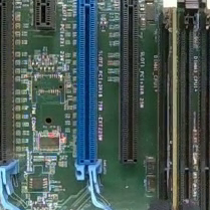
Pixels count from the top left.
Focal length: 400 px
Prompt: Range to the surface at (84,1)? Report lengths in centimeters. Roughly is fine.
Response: 19 cm

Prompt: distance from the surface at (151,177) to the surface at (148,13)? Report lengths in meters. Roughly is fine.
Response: 0.08 m

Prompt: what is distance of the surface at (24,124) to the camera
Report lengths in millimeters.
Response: 201 mm

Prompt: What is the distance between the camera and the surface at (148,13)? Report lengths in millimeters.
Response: 195 mm

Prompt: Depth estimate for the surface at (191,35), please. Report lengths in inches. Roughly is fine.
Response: 8 in

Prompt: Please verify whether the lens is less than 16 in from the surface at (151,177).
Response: Yes

